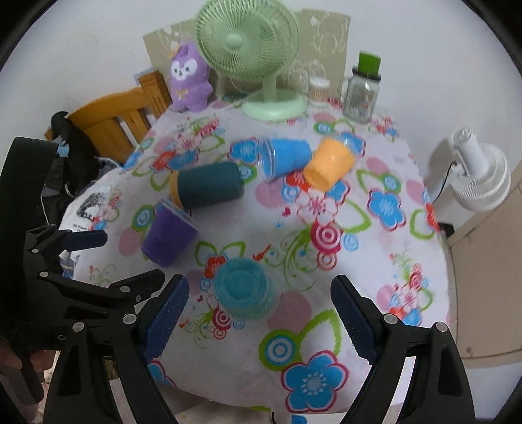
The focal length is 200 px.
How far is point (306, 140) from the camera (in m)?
0.40
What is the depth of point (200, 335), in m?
0.23
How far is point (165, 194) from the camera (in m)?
0.35
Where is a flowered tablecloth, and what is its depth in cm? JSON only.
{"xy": [326, 326], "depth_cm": 22.4}
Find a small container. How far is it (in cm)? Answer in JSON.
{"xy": [318, 88], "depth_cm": 42.2}
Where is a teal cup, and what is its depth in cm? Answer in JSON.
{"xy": [243, 292], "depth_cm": 18.1}
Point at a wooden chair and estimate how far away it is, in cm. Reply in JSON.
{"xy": [111, 121], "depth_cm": 59.9}
